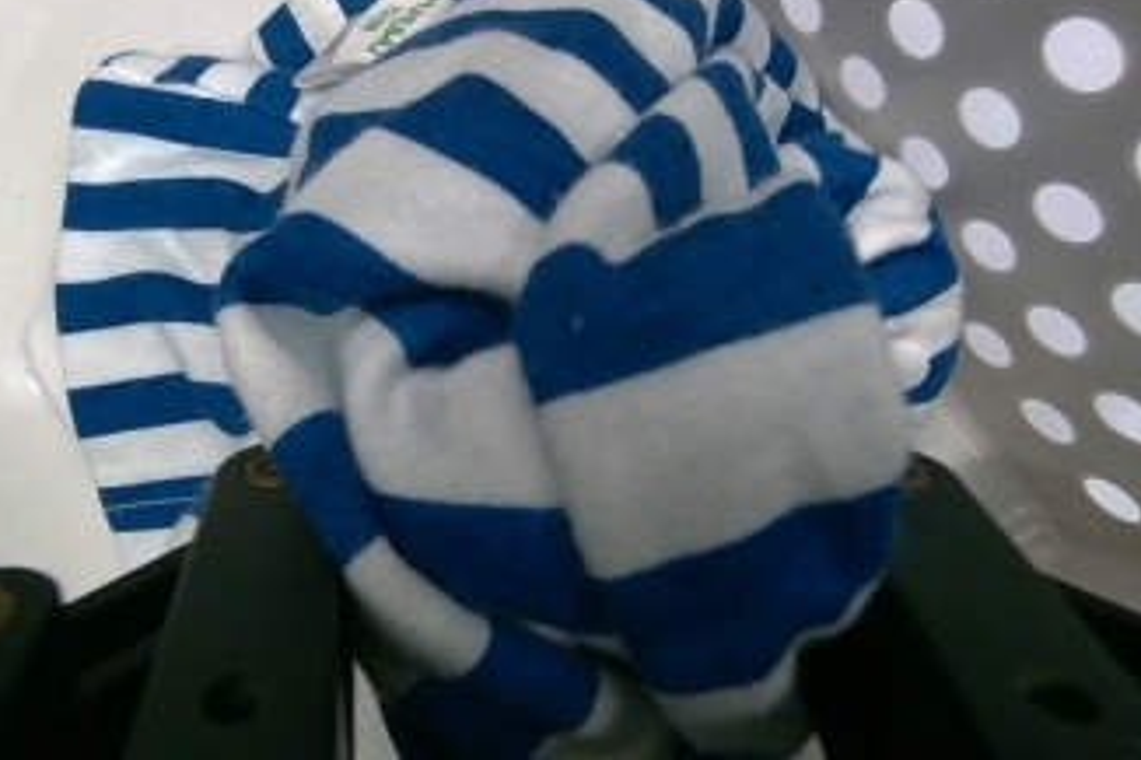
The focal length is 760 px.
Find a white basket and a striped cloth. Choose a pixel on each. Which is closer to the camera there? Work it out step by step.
White basket: at (1013, 43), depth ~ 8.7 cm
Striped cloth: at (519, 429), depth ~ 6.1 cm
Comparison: 6.1 < 8.7
Closer: striped cloth
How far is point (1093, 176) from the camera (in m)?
0.089
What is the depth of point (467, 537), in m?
0.064
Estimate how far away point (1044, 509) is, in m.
0.138
